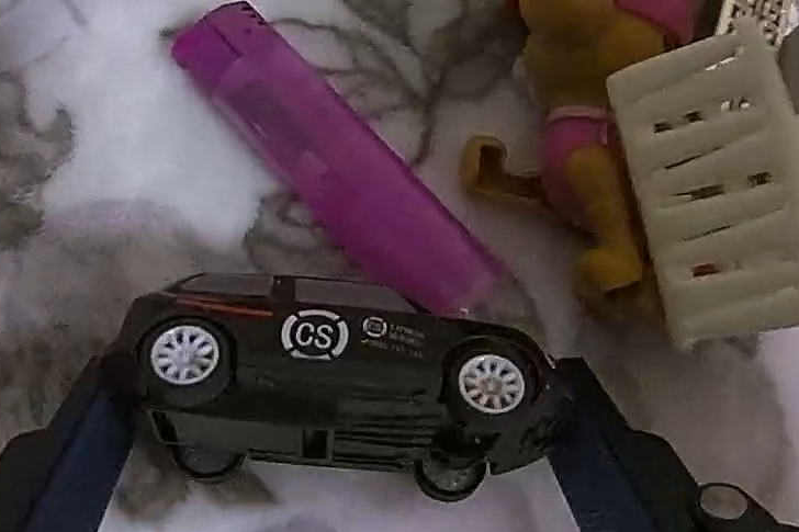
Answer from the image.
Question: Does the black toy car have a width above 0.6 in? Reply YES or NO.
Answer: YES

Question: Across the image, toward the purple lighter, which way does the black toy car need to go? Left or right?
Answer: right

Question: In the camera image, is the black toy car up or down from the purple lighter?
Answer: down

